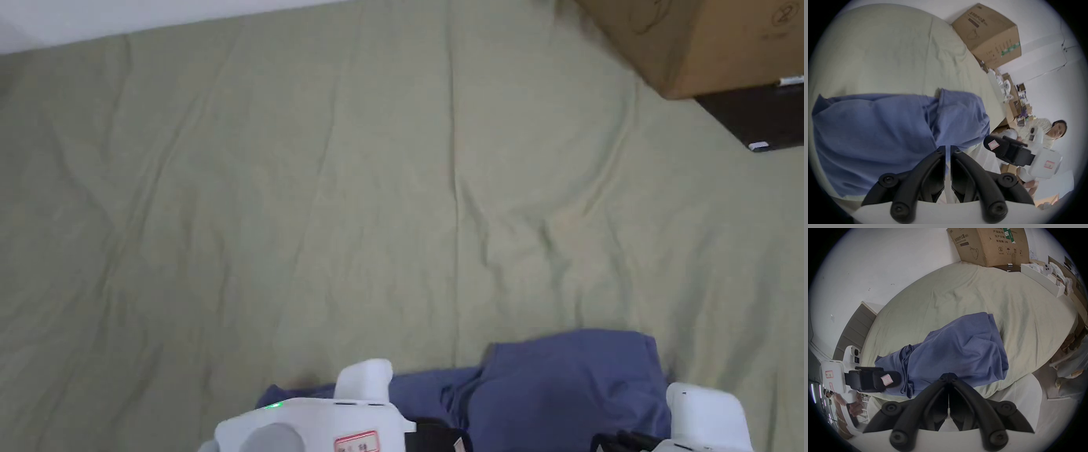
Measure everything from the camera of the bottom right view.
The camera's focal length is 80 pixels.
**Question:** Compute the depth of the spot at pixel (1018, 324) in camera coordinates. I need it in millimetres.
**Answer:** roughly 157mm

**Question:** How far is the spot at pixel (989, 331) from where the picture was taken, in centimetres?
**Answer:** roughly 14.1cm

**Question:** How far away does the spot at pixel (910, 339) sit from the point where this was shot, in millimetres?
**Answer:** roughly 277mm

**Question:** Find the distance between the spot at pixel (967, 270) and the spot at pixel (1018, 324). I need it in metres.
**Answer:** roughly 0.526m

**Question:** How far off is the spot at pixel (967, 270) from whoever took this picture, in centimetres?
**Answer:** roughly 43.0cm

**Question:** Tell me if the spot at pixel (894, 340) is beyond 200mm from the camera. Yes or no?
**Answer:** yes

